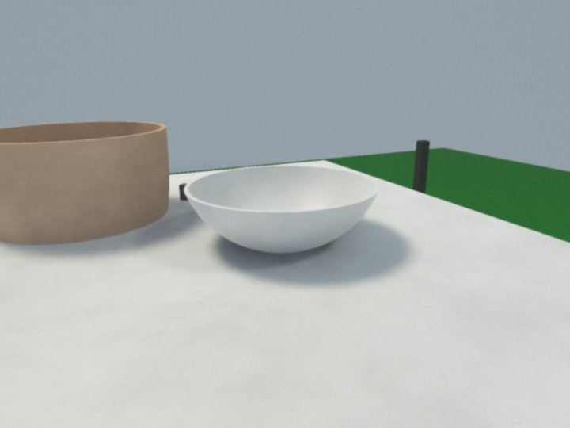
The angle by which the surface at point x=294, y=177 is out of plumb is 28 degrees.
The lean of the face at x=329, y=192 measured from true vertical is 37 degrees.
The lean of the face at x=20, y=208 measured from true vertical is 5 degrees.
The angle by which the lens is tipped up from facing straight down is 72 degrees.
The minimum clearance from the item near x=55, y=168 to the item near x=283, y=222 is 4.3 cm.
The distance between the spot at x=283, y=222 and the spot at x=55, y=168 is 17.7 cm.
